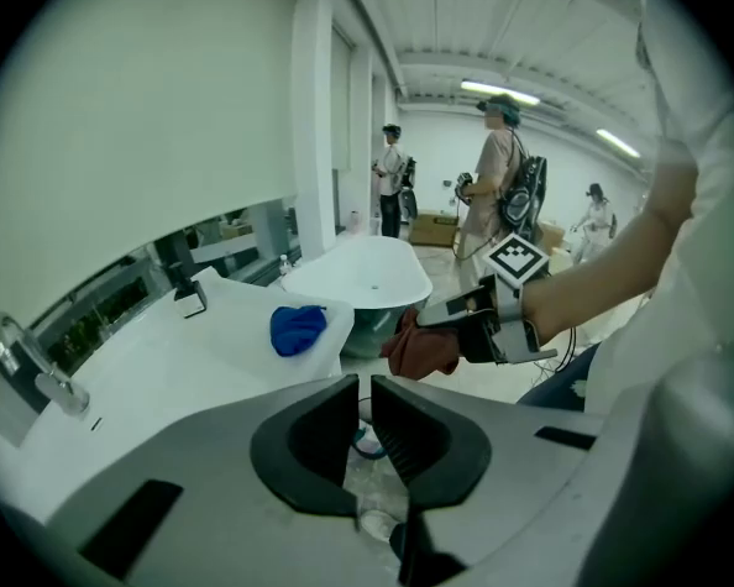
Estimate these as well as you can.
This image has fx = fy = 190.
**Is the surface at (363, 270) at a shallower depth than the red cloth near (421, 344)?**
no

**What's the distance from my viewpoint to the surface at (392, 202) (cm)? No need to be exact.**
231 cm

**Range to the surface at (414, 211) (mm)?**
2415 mm

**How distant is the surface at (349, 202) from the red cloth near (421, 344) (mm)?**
2112 mm

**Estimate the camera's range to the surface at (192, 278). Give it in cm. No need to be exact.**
43 cm

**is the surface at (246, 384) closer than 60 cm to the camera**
yes

